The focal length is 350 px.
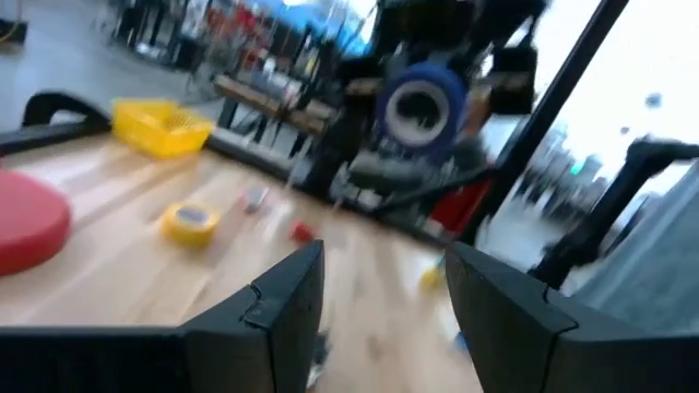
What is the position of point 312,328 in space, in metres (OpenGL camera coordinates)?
(-0.010, -0.033, -0.091)

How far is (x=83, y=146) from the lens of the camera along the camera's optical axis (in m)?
0.493

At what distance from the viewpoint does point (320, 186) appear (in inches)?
29.55

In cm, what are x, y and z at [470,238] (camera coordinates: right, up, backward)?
(26.5, -8.6, -79.2)

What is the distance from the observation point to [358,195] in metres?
0.802

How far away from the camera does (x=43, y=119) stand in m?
0.521

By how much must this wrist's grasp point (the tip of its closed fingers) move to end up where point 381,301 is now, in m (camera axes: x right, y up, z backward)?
(0.032, -0.125, -0.391)

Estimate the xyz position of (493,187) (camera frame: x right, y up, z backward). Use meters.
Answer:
(0.306, 0.029, -0.764)

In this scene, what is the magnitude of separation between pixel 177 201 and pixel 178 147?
180mm

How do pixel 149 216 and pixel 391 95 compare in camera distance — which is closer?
pixel 391 95

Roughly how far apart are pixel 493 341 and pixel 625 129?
4003 mm

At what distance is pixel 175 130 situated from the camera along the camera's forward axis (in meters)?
0.598

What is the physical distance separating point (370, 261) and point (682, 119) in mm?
3823

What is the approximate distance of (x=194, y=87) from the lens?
13.217 ft

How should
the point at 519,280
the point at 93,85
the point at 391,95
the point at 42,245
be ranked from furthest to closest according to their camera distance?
1. the point at 93,85
2. the point at 42,245
3. the point at 391,95
4. the point at 519,280

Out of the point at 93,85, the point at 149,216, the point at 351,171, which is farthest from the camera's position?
the point at 93,85

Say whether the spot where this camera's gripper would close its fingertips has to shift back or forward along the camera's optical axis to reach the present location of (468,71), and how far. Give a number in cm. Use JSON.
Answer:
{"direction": "forward", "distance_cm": 19.0}

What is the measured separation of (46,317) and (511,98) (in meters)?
0.401

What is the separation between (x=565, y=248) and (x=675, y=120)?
10.872 feet

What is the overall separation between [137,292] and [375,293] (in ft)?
1.006

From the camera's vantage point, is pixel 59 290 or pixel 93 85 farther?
pixel 93 85

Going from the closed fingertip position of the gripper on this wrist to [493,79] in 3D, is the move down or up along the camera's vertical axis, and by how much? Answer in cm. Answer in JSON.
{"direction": "up", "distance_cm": 12.2}

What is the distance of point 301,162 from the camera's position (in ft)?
2.507

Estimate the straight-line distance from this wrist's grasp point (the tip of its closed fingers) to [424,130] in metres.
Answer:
0.173

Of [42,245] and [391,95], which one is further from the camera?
[42,245]

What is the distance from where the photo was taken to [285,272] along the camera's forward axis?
0.267ft

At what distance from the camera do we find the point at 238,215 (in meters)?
0.532
